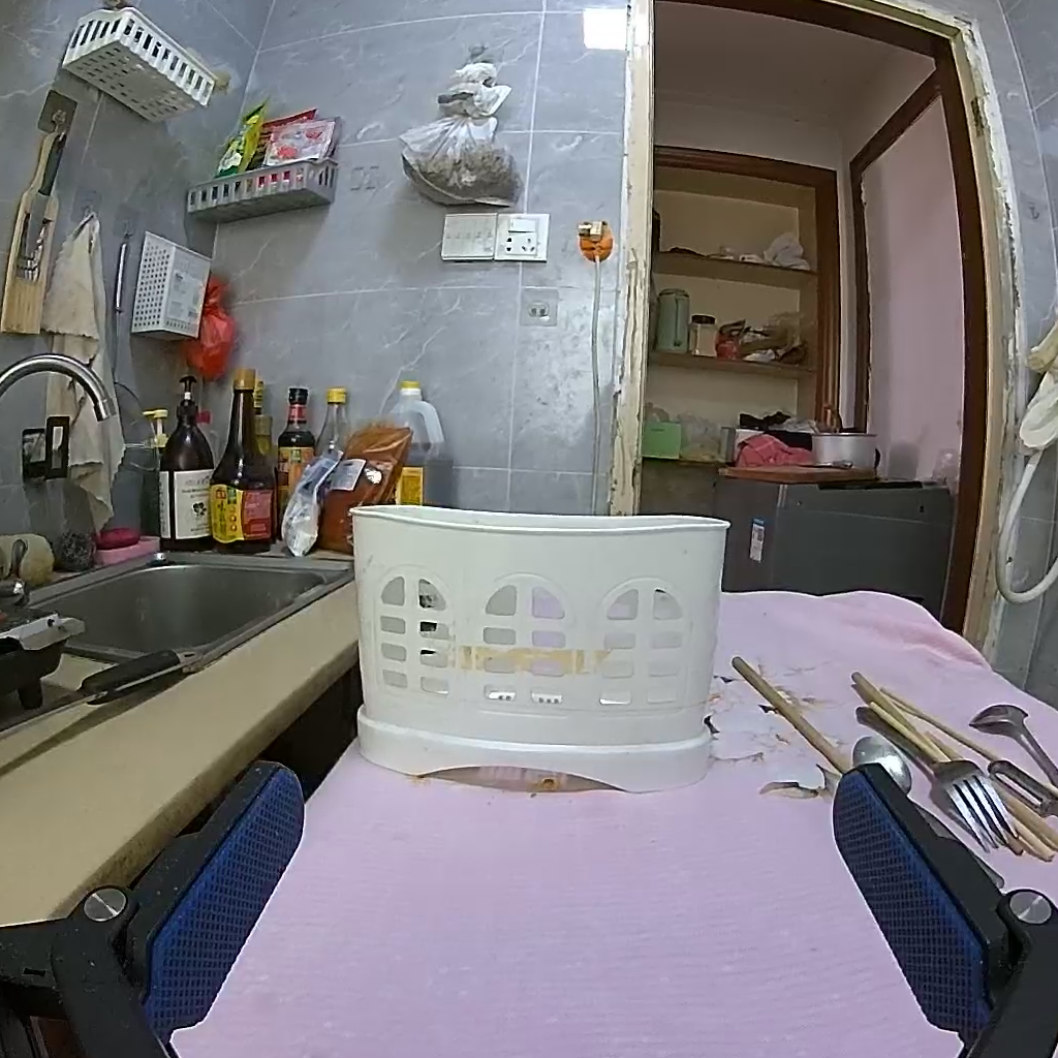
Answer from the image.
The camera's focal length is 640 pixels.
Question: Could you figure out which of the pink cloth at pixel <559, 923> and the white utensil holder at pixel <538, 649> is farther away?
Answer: The white utensil holder is deeper.

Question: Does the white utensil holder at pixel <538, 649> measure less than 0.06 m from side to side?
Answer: no

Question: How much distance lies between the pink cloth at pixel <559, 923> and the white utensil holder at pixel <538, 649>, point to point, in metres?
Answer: Around 0.124 m, point to point.

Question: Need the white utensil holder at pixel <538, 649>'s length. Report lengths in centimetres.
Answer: About 17.7 cm, I think.

